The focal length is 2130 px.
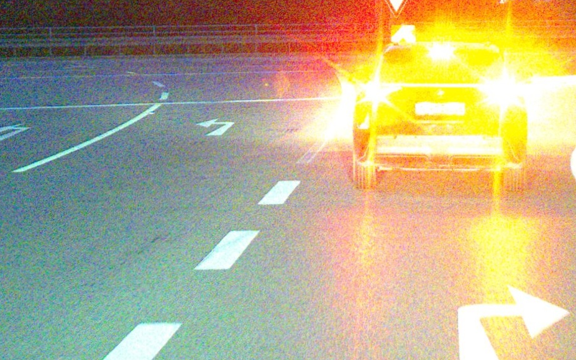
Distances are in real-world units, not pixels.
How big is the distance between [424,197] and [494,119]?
1.23 meters

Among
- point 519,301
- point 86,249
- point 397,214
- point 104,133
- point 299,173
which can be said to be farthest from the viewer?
point 104,133

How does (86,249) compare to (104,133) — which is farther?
(104,133)

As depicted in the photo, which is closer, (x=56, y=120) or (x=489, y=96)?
(x=489, y=96)

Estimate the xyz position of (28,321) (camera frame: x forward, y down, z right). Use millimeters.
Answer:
(12953, 843, -1556)

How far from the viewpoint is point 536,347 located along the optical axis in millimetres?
11480

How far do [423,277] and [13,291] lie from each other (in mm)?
2825

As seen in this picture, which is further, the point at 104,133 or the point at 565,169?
the point at 104,133

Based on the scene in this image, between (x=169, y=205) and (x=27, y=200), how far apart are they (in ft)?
6.55

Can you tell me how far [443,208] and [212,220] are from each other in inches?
99.0

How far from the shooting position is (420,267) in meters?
15.6

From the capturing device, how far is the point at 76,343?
11.7 meters

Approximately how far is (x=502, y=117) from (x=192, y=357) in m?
10.7

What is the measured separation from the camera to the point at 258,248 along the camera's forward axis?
665 inches

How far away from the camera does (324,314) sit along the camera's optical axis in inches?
506

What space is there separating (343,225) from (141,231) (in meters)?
1.79

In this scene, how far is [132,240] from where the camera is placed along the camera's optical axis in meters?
17.9

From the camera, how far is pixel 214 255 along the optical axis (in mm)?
16590

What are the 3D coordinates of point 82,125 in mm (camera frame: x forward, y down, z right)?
(37941, -955, -3631)

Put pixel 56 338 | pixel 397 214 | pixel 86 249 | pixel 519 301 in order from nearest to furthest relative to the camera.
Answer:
pixel 56 338 < pixel 519 301 < pixel 86 249 < pixel 397 214

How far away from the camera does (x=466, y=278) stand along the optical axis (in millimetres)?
14877

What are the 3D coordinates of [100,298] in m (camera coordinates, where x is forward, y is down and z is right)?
(13.92, 0.77, -1.21)

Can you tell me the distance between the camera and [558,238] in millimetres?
17931
